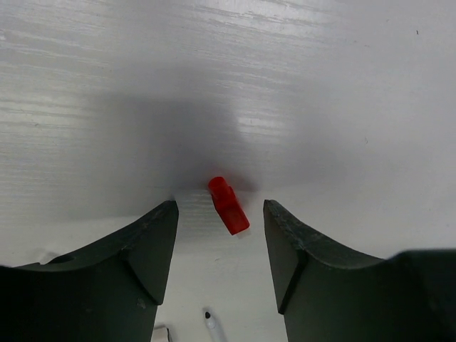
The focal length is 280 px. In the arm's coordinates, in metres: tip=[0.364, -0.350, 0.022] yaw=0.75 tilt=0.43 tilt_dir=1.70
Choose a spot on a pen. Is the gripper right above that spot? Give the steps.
Pen: at (214, 328)
Where the gripper would land: (219, 205)
Gap right in the picture ~ -0.006 m
Gap up in the picture ~ -0.127 m
Picture right, in the arm's axes = (cos(yaw), sin(yaw)) = (cos(0.75), sin(0.75)) = (0.732, 0.682)
Picture up, in the arm's axes = (-sin(yaw), cos(yaw)) = (-0.682, 0.732)
Move = gap right * picture right + gap up * picture up = -0.006 * (0.732, 0.682) + (-0.127) * (-0.682, 0.732) = (0.082, -0.097) m
Goal = tip + move = (0.364, -0.350) + (0.082, -0.097) = (0.446, -0.447) m
Length of the move = sqrt(0.082**2 + (-0.097)**2) = 0.127 m
Lined up (within 0.02 m)? 0.127 >= 0.02, so no
